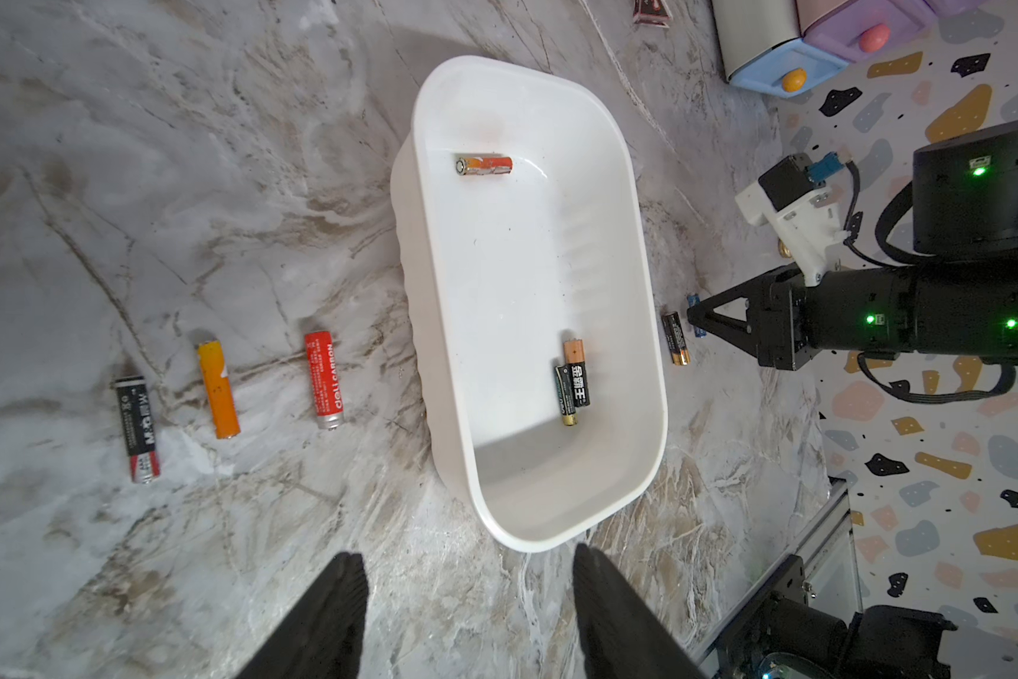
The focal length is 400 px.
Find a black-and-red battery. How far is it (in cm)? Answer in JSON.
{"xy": [138, 427], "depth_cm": 17.0}
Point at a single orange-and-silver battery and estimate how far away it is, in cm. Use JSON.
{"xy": [483, 164], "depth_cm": 27.3}
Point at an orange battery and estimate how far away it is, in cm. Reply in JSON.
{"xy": [218, 389], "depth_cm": 18.6}
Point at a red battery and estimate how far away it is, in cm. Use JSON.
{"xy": [323, 381], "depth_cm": 20.8}
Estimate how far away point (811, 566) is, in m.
0.543
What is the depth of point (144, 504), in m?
0.176
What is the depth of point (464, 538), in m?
0.260
